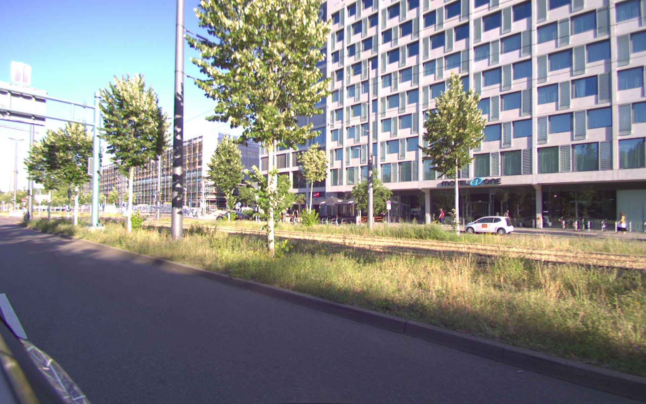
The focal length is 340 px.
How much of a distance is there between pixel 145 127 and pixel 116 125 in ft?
4.39

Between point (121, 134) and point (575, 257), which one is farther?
point (121, 134)

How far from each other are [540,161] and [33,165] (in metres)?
44.1

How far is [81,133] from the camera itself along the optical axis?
849 inches

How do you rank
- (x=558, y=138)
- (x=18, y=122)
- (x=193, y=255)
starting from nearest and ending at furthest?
(x=193, y=255) < (x=18, y=122) < (x=558, y=138)

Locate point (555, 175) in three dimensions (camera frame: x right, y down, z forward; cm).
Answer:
(2142, -220, 3024)

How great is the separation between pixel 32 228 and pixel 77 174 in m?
7.07

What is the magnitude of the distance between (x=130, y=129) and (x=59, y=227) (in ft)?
35.5

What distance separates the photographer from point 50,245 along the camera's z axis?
13363 millimetres

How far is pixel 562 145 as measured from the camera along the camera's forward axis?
1185 inches

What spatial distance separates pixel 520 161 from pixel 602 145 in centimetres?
610

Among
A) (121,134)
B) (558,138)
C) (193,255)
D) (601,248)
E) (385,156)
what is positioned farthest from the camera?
(385,156)

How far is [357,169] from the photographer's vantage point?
45.9m

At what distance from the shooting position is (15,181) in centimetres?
5404

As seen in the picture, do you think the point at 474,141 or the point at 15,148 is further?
the point at 15,148

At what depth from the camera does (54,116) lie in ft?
54.8

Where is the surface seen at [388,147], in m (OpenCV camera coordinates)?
(8.95, -6.64, 42.92)

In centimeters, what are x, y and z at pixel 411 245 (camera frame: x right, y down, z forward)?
(349, 162, 1247)

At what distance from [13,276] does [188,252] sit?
367 cm

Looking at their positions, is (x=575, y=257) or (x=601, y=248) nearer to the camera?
(x=575, y=257)

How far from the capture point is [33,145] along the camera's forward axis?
91.4 feet

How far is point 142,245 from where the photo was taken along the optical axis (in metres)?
10.9

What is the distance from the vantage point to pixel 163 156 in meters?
15.7
